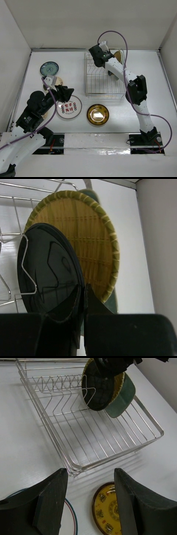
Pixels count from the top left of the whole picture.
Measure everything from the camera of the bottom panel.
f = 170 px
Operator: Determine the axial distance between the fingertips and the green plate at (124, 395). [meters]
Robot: Approx. 0.367 meters.
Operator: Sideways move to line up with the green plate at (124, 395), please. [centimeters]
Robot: Right: 9.3 centimeters.
